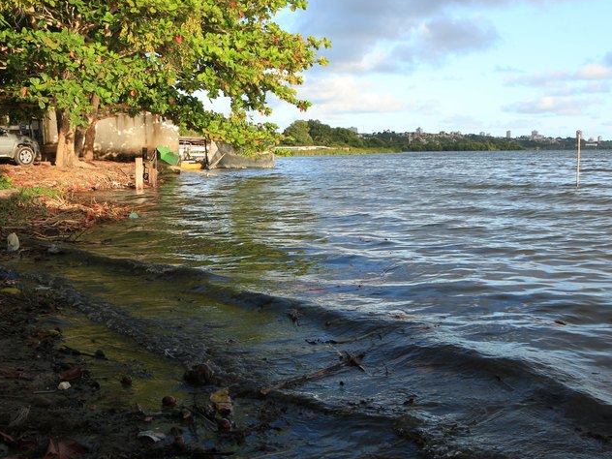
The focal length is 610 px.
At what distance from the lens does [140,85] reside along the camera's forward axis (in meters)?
18.7

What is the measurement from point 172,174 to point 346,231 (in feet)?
87.7

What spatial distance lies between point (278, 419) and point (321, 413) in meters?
0.30

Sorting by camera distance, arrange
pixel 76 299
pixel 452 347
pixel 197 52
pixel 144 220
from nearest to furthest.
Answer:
pixel 452 347, pixel 76 299, pixel 144 220, pixel 197 52

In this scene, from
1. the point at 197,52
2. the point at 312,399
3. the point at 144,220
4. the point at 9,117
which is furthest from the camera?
the point at 9,117

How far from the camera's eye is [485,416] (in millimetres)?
3994

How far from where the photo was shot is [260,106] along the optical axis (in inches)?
959

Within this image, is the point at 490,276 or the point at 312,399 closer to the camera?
the point at 312,399

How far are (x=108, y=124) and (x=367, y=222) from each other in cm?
2822

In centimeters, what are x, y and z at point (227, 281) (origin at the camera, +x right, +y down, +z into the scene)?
(-104, 68, 817)

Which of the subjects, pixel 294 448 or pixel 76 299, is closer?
pixel 294 448

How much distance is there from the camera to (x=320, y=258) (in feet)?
33.4

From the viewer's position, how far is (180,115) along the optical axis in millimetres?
23569

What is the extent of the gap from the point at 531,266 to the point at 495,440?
19.6ft

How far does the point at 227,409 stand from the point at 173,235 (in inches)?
359

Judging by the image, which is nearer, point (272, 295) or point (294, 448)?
point (294, 448)

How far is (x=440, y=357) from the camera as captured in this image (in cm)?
511

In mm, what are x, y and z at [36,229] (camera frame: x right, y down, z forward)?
(-5215, 8, 12172)

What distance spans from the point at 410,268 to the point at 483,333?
3360mm

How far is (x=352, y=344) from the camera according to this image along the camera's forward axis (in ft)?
18.4

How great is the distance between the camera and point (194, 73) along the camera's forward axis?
21006 millimetres

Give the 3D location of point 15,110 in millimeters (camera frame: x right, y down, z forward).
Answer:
(-11247, -4613, 24397)

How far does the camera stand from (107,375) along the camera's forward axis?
4.57 meters
